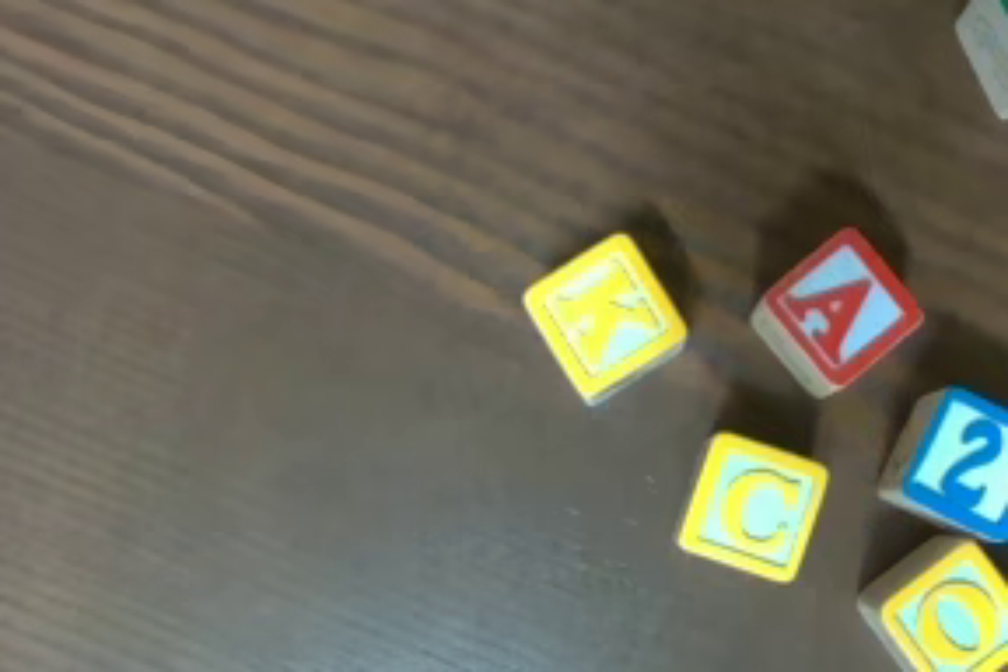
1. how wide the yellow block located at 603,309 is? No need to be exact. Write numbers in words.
three centimetres
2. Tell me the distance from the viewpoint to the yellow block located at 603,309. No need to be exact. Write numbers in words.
twenty-seven centimetres
